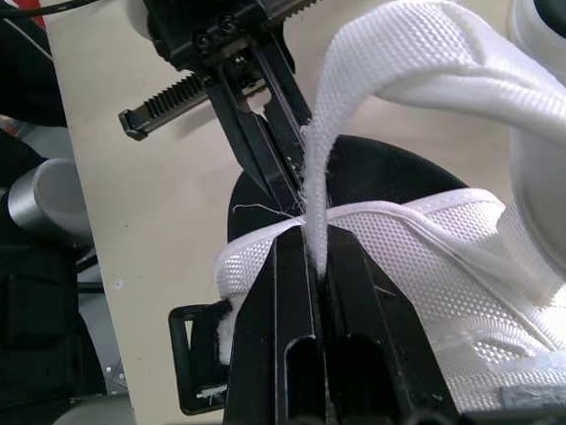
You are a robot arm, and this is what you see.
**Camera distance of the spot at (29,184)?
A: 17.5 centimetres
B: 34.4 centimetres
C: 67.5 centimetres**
B

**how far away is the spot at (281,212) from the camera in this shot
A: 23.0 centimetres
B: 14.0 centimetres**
B

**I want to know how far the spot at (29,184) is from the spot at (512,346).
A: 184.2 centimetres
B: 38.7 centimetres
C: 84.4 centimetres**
B

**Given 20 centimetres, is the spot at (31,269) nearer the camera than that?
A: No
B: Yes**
A

